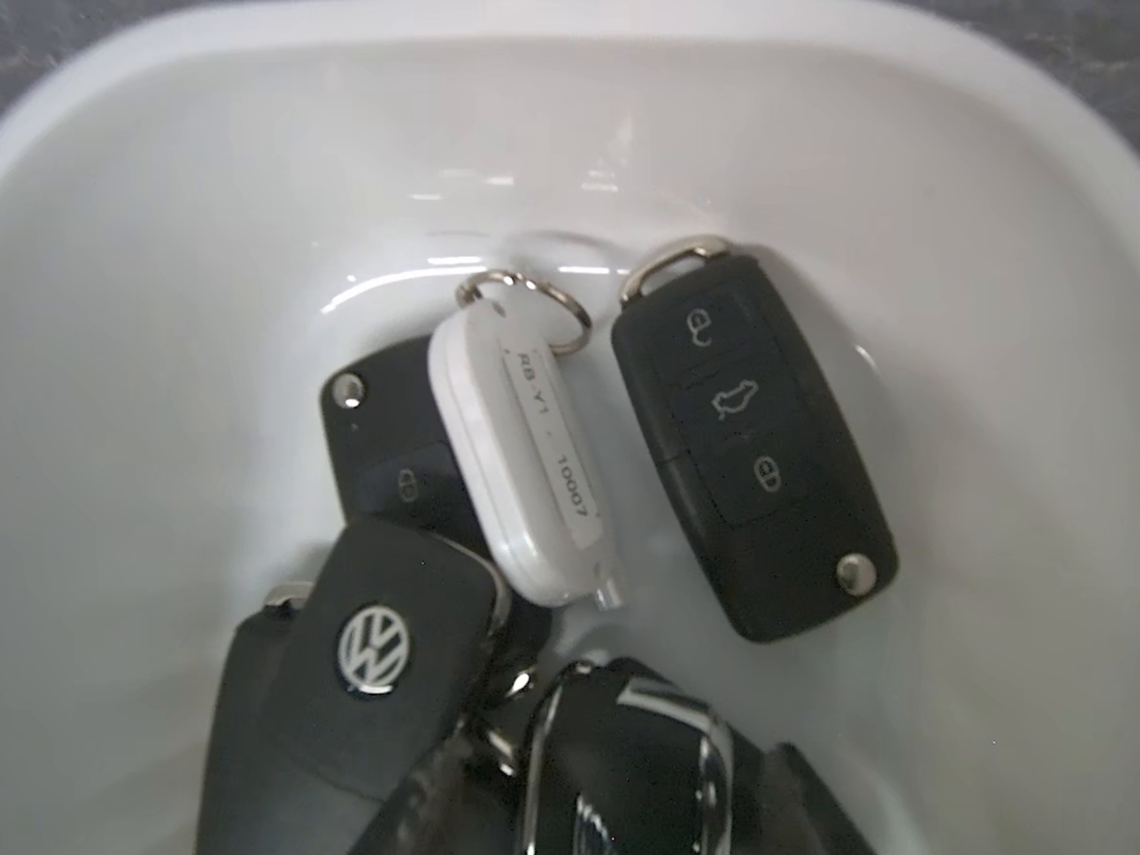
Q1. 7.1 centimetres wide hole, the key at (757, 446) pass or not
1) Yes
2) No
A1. 1

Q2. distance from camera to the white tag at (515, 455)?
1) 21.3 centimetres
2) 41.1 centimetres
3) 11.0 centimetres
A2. 3

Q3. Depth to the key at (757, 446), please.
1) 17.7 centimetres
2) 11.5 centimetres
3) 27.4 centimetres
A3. 2

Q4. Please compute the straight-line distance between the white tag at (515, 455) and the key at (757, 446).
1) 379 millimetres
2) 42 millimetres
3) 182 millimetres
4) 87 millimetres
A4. 2

